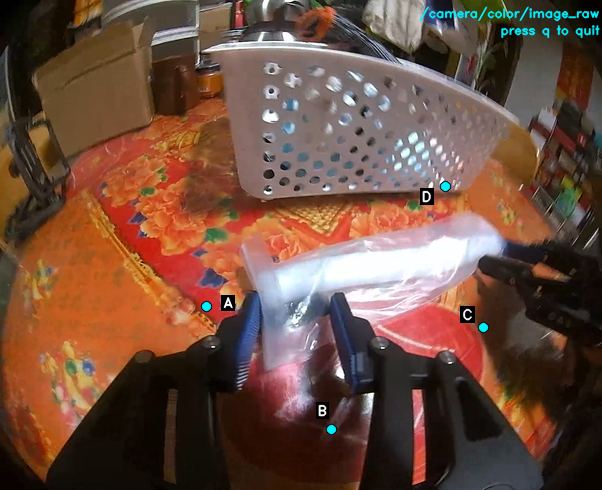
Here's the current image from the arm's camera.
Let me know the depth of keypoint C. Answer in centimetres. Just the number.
12.2
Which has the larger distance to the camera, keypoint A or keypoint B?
keypoint A
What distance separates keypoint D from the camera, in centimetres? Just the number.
20.4
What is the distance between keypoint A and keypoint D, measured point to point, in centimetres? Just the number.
24.6
